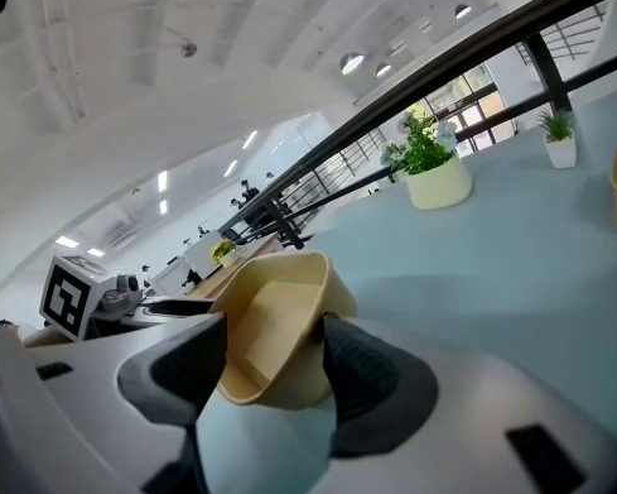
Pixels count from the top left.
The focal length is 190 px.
1. Is it pixel (361, 298) or pixel (255, 92) that's closer to the camera?
Pixel (361, 298) is nearer the lens.
2. For pixel (424, 238) and pixel (353, 260), which is farther from the camera?
That would be pixel (353, 260).
3. What's the as-the-crow-flies distance from pixel (334, 62) to pixel (424, 238)?
The distance is about 18.7 ft.
4. Where along the depth axis is pixel (334, 62), counting from the camera?
Around 11.8 ft.
5. how far away is pixel (334, 90) from the camera in this shot
Close to 14.4 ft.
6. If I'm looking through this camera, how far away is pixel (141, 82)?
The depth is 4.9 ft.
